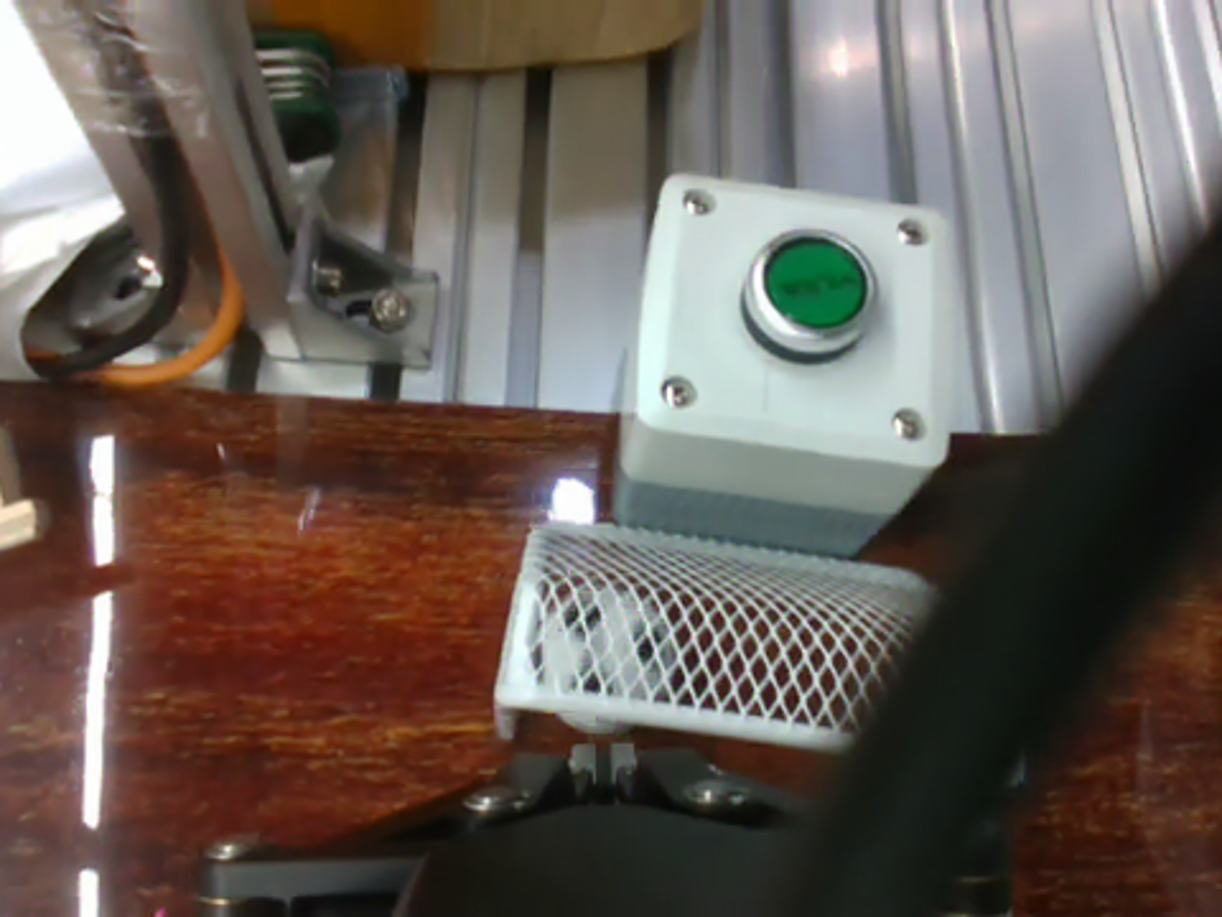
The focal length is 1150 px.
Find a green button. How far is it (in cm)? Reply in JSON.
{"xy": [815, 284], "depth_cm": 25.6}
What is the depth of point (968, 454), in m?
0.339
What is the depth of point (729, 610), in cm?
27.2
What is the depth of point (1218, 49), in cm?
40.9
